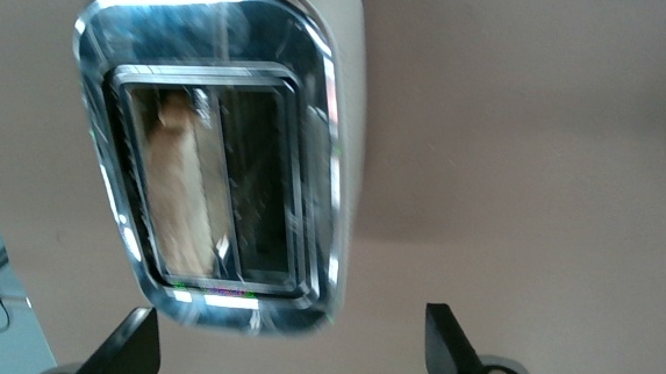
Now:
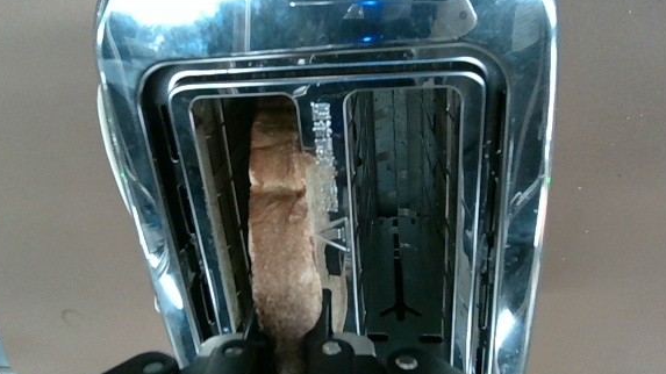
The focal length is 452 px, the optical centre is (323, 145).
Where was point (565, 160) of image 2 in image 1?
[440, 138]
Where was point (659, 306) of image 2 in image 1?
[513, 255]
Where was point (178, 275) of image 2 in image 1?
[125, 191]
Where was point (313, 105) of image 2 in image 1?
[198, 93]
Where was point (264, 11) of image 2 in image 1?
[168, 40]
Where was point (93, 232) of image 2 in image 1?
[83, 172]
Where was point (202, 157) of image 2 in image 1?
[138, 119]
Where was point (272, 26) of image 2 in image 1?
[173, 48]
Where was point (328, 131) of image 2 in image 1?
[207, 109]
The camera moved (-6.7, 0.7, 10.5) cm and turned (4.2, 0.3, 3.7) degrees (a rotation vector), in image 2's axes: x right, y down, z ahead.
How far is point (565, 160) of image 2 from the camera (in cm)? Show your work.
Match in image 1: (440, 138)
Lens distortion: small
With the camera's turn undone = (440, 138) rotated by (-4.2, -0.3, -3.7) degrees = (438, 164)
Disparity in x = 438 - 565 = -127 px
Pixels from centre = 438 - 323 = 115 px
Depth = (focal length * move right - pixels from centre * move ahead) / disparity = (452 * (-6.7) - 115 * 10.5) / (-127) = (-3028.4 - 1207.5) / (-127) = -4235.9 / (-127) = 33.4 cm
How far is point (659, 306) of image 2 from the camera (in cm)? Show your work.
Match in image 1: (513, 255)
Lens distortion: small
With the camera's turn undone = (513, 255) rotated by (-4.2, -0.3, -3.7) degrees = (522, 278)
Disparity in x = 522 - 659 = -137 px
Pixels from centre = 522 - 323 = 199 px
Depth = (focal length * move right - pixels from centre * move ahead) / disparity = (452 * (-6.7) - 199 * 10.5) / (-137) = (-3028.4 - 2089.5) / (-137) = -5117.9 / (-137) = 37.4 cm
